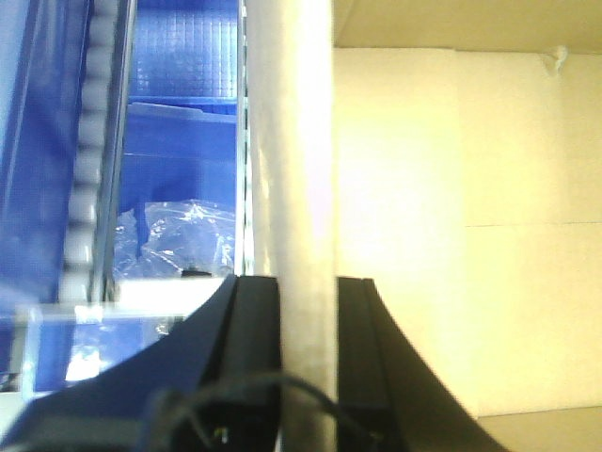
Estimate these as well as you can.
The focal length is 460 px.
> how far apart the surface at (428, 411) and the surface at (576, 212)
[a] 11.1 centimetres [b] 19.4 centimetres [c] 59.6 centimetres [d] 34.0 centimetres
d
> What's the z-distance of the surface at (258, 424) from the camera?
[a] 3.9 centimetres [b] 7.6 centimetres
b
> how far apart the surface at (258, 424) and the surface at (493, 433)
[a] 48.0 centimetres [b] 29.1 centimetres
b
> What depth would a depth sensor at the camera report for the surface at (493, 433)?
[a] 30.6 centimetres [b] 20.4 centimetres
a
> How far is the surface at (390, 74) from me, looking through this camera?
[a] 33.2 centimetres [b] 69.8 centimetres [c] 15.8 centimetres [d] 146.8 centimetres
a
> Which sits closer to the camera, the surface at (428, 411) or the surface at (569, 198), in this frame?
[a] the surface at (428, 411) [b] the surface at (569, 198)
a
